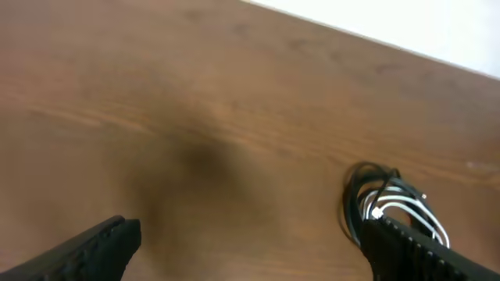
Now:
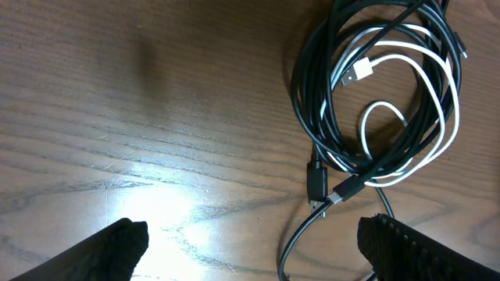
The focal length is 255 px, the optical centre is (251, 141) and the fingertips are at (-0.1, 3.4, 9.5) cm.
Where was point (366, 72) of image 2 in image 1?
[380, 214]
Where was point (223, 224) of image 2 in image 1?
out of view
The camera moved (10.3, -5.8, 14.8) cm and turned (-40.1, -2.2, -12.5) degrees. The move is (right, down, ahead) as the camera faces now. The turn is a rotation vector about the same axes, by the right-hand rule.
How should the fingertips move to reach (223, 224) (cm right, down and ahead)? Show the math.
In image 1: out of view, so can't triangulate
Depth ≈ 19.5 cm
Right of the camera = (x - centre x) × depth / focal length = (223 - 251) × 19.5 / 255 = -2.1 cm
Down from the camera = (y - centre y) × depth / focal length = (224 - 141) × 19.5 / 255 = 6.3 cm
Offset = (right, down, depth) - fingertips = (-2.1, 6.3, 19.5) - (-0.1, 3.4, 9.5) = (-2.0, 2.9, 10.0) cm
Between the fingers? no
